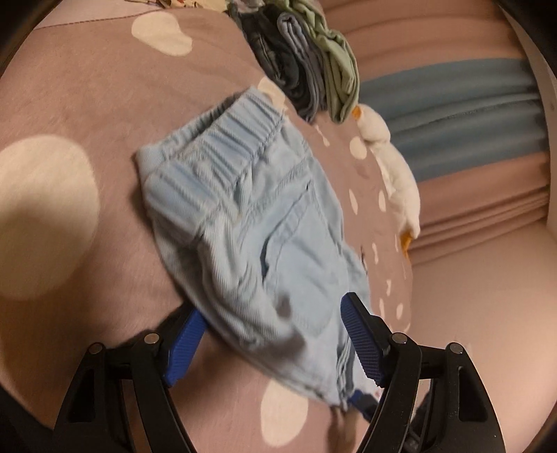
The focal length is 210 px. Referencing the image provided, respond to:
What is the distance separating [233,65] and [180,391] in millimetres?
295

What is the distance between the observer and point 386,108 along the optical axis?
1005 millimetres

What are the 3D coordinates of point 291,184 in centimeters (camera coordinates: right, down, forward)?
(0.9, -3.6, 14.1)

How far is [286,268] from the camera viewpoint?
0.428 feet

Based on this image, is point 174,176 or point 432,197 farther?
point 432,197

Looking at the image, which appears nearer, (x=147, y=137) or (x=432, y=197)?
(x=147, y=137)

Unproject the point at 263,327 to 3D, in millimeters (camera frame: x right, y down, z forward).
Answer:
(-7, 46, 104)

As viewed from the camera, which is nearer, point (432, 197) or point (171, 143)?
point (171, 143)

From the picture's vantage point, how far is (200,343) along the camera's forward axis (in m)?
0.096

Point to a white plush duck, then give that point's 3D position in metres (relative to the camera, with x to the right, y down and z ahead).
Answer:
(393, 167), at (0.477, -0.290, 0.755)

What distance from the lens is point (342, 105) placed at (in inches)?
11.92

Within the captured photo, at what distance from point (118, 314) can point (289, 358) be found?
10.1cm

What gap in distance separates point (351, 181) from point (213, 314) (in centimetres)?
51.5

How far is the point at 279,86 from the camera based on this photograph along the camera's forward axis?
27.3 cm

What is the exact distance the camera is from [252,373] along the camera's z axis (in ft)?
0.387

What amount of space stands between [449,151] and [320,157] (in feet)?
4.245

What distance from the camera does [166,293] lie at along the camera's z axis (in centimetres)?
8.9

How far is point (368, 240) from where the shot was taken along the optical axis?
56.3 cm

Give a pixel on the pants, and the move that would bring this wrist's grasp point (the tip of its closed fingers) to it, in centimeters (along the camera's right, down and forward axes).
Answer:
(251, 227), offset (-1.4, -4.1, -1.8)
